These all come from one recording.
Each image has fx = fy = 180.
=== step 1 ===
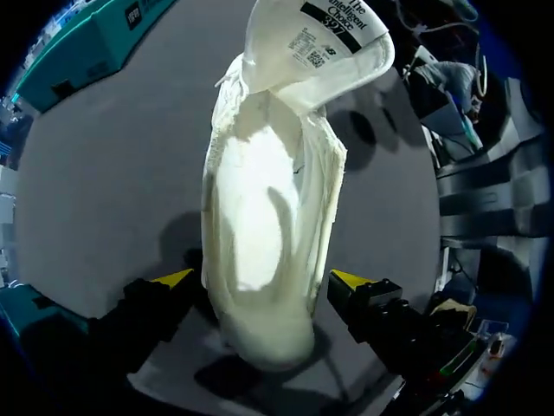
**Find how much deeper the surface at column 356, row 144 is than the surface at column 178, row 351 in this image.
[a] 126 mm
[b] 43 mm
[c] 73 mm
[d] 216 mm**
c

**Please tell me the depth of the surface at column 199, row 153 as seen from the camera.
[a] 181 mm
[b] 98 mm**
a

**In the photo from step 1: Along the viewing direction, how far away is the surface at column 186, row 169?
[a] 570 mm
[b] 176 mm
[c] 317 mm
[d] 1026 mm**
b

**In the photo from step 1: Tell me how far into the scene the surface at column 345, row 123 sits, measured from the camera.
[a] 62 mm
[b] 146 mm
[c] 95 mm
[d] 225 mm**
d

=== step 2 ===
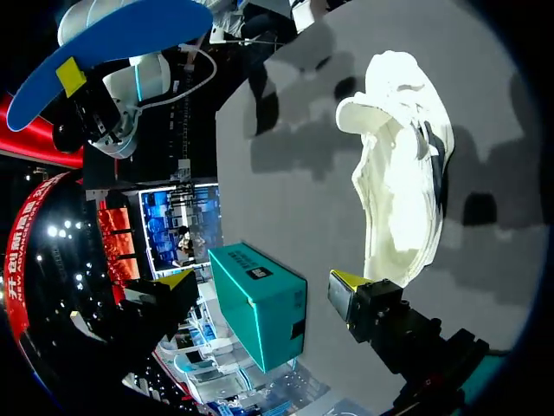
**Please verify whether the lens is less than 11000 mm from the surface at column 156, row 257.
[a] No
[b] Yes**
b

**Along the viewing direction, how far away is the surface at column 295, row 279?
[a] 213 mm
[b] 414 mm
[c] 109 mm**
b

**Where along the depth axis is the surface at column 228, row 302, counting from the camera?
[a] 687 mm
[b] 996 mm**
a

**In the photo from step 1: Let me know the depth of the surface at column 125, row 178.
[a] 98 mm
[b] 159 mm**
b

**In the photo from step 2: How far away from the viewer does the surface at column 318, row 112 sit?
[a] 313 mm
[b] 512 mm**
a

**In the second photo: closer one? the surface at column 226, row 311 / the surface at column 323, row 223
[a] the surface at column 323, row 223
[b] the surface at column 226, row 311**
a

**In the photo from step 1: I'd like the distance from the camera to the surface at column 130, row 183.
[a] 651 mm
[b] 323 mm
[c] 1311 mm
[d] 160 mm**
d

